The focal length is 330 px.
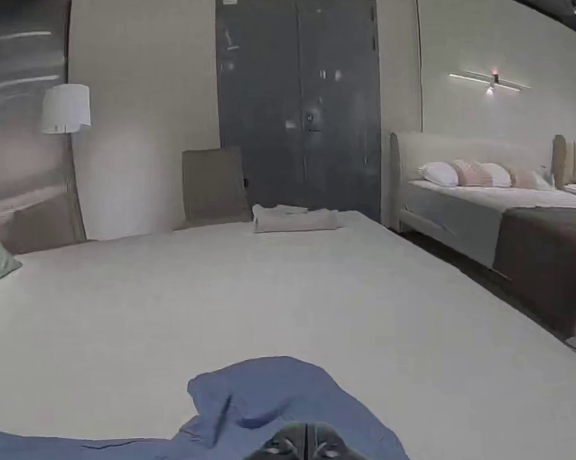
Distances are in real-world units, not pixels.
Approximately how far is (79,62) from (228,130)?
159.3 centimetres

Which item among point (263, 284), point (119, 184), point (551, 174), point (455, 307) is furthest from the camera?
point (551, 174)

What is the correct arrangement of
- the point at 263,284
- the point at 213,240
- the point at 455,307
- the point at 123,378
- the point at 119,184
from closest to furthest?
1. the point at 123,378
2. the point at 455,307
3. the point at 263,284
4. the point at 213,240
5. the point at 119,184

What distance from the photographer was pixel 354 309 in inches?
21.85

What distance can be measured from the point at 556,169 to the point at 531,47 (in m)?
1.541

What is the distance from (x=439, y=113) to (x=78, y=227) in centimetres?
349.7

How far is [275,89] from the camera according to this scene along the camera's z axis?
2.709 metres

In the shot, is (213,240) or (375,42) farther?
(375,42)

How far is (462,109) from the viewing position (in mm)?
2903

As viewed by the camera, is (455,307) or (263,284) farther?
(263,284)

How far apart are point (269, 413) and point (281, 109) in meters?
2.745

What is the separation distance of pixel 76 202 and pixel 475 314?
302.1 centimetres

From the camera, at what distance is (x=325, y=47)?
266.3cm

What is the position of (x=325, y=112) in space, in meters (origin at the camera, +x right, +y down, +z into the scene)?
(0.320, -1.055, 2.809)

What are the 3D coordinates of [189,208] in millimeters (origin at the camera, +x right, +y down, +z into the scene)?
(-591, -140, 1927)

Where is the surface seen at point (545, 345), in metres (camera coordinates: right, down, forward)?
(0.407, 0.168, 0.385)

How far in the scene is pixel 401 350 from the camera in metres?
0.424

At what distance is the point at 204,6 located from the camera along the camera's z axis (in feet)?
7.986

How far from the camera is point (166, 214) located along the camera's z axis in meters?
2.789

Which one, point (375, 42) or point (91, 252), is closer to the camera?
point (91, 252)

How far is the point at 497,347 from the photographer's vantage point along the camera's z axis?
39.9 cm

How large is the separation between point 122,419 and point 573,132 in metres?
5.042

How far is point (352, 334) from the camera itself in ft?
1.568
